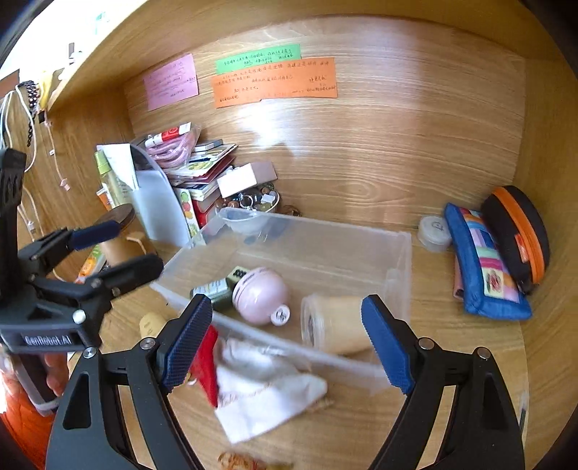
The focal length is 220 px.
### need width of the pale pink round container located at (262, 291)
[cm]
5.8

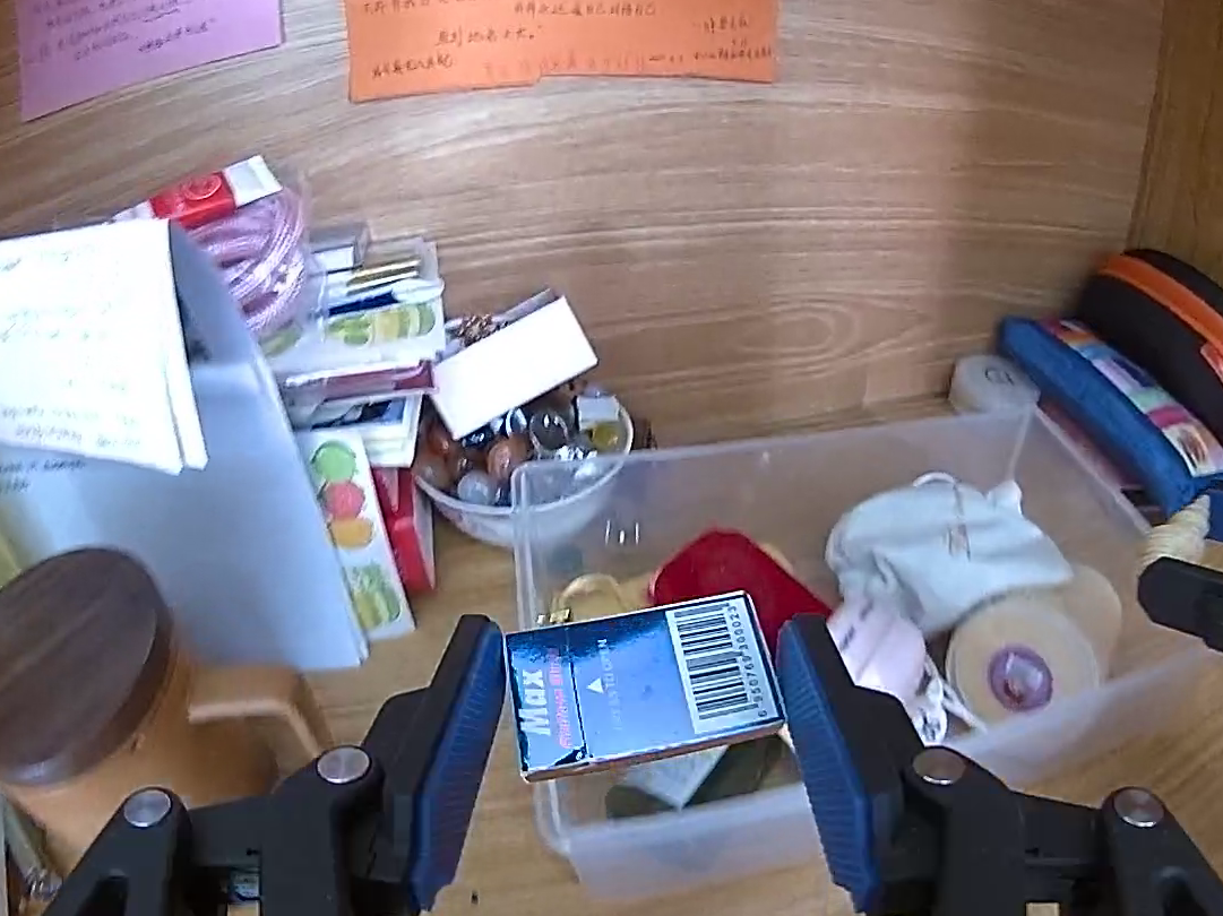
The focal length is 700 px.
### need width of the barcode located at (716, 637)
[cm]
1.4

